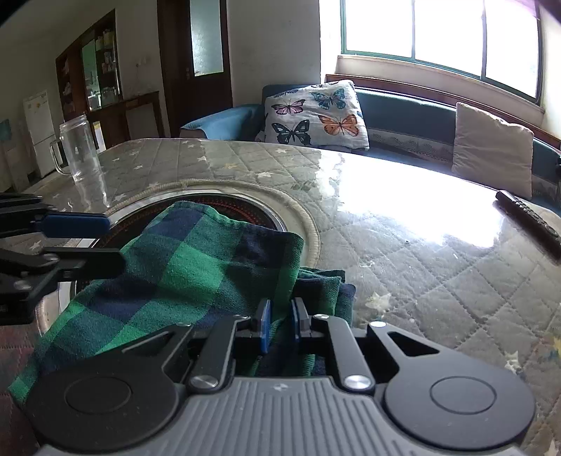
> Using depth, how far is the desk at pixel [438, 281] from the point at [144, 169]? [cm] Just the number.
51.0
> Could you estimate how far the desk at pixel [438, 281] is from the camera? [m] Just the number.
0.202
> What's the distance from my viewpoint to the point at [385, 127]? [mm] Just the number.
1496
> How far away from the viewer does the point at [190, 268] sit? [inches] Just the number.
7.2
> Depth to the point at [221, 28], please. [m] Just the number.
1.616
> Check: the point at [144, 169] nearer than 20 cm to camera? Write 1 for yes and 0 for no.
0
